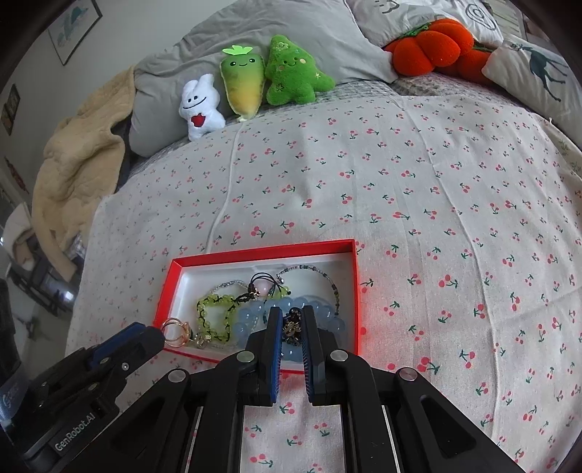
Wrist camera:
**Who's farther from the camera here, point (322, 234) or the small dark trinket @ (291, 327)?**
That's point (322, 234).

